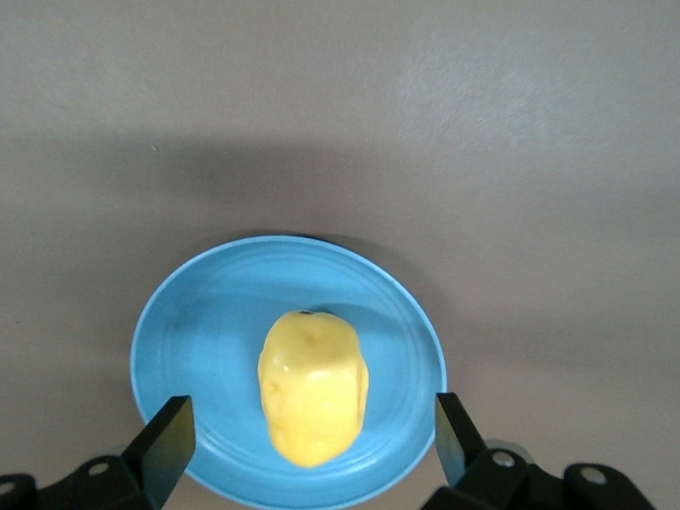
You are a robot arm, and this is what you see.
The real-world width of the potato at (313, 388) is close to 2.4 in.
